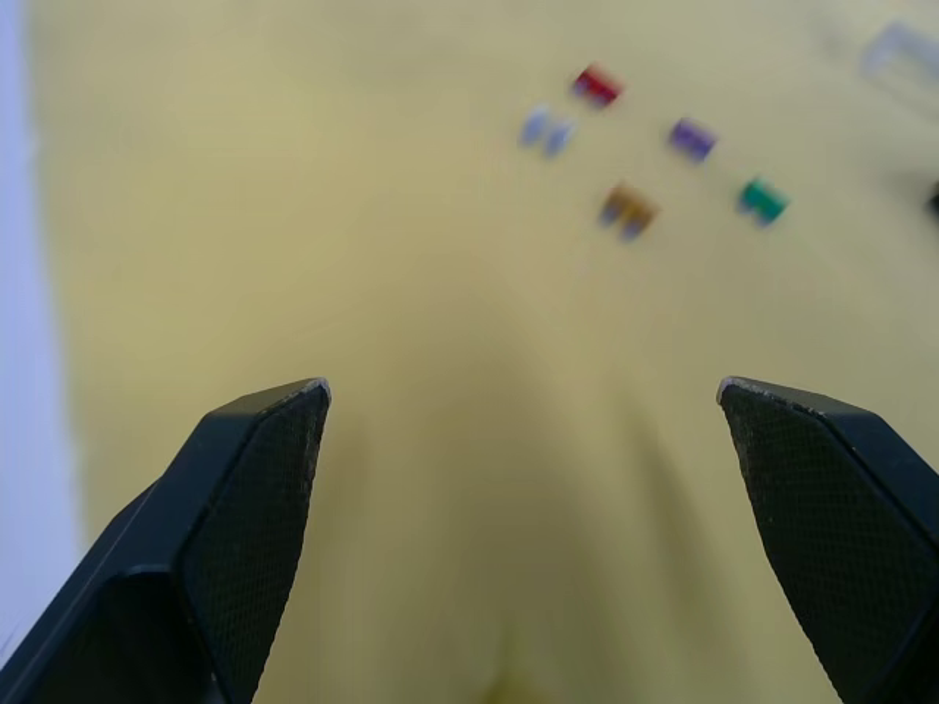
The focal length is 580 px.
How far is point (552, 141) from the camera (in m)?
0.233
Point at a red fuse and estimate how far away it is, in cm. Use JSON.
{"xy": [592, 84], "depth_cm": 25.9}
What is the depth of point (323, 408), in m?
0.101
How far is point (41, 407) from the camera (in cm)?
12.9
